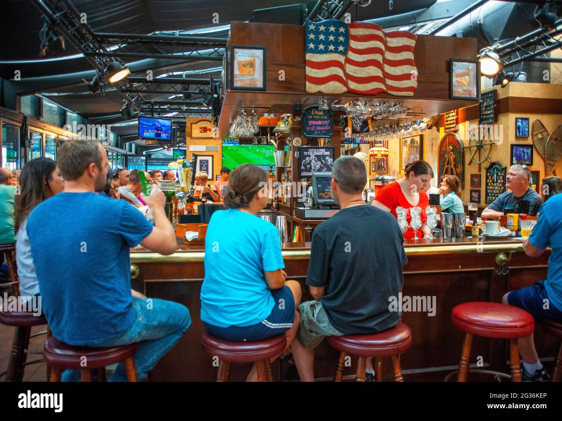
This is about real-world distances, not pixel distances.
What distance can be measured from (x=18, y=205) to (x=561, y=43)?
7.69m

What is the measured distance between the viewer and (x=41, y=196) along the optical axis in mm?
2726

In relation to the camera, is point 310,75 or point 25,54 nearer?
point 310,75

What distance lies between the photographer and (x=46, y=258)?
1.75 meters

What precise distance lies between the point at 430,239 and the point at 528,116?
670cm

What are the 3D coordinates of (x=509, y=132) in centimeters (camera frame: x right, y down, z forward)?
(448, -153, 815)

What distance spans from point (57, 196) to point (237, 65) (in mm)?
2224

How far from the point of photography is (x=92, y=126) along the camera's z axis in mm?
15280

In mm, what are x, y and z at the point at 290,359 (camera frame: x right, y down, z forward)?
(60, 985, 2750)

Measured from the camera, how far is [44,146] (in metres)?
10.6

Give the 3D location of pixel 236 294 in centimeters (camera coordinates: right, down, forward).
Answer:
(-21, 41, 200)

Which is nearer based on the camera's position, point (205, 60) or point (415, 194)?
point (415, 194)

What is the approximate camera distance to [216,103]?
283 inches

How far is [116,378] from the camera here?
6.72ft

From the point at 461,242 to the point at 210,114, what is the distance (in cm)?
1470

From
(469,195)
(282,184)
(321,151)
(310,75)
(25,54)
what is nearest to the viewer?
(310,75)

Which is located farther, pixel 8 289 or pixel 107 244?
pixel 8 289

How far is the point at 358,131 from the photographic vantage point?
5918mm

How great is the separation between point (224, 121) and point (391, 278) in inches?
174

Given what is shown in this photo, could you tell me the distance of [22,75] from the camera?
8517mm

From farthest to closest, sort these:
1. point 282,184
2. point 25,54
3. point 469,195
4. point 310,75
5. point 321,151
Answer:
point 469,195, point 25,54, point 282,184, point 321,151, point 310,75

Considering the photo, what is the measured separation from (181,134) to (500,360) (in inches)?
847

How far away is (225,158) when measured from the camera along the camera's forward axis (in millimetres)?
13748
